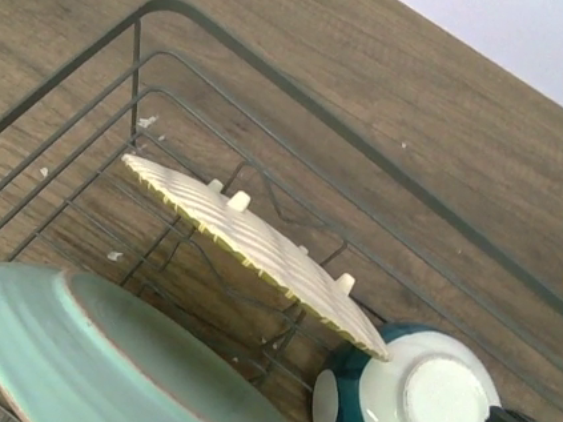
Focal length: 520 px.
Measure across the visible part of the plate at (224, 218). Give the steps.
Physical span ~ 13.2 cm
Opposite edges: (154, 162), (371, 322)
Span in the image = sqrt((371 - 154)**2 + (322 - 162)**2) = 270 px
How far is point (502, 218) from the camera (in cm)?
46.3
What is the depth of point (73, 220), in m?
0.354
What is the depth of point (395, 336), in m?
0.313
